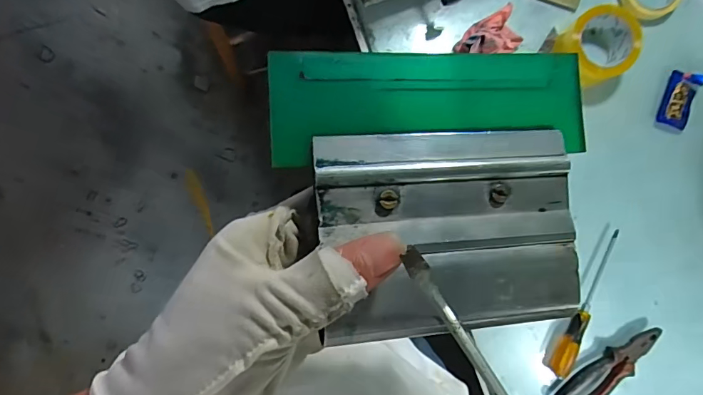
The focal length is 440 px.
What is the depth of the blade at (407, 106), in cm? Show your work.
Endpoints: (269, 108), (581, 108)
Physical size ≈ 14.5 cm
Apparent size = 581 - 269 = 312 px
Depth = focal length × physical size / apparent size = 440 × 14.5 / 312 = 20.4 cm
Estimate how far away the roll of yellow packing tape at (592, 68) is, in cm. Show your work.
Endpoints: (579, 76), (640, 24)
Physical size ≈ 12.1 cm
Apparent size = √((640 - 579)² + (76 - 24)²) = 80 px
Depth = focal length × physical size / apparent size = 440 × 12.1 / 80 = 66.5 cm
